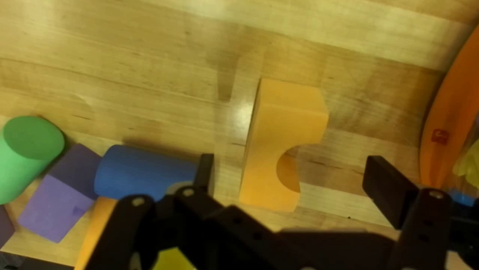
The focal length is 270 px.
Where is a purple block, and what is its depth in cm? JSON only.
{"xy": [64, 197], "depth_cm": 19.7}
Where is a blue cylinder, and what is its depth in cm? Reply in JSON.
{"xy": [137, 171], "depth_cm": 18.4}
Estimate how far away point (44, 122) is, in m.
0.204
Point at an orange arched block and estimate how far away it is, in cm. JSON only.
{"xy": [290, 111], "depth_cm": 14.1}
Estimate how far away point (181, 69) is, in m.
0.179
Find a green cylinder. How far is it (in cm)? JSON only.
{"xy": [32, 141], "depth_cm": 19.0}
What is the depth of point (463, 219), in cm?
10.9
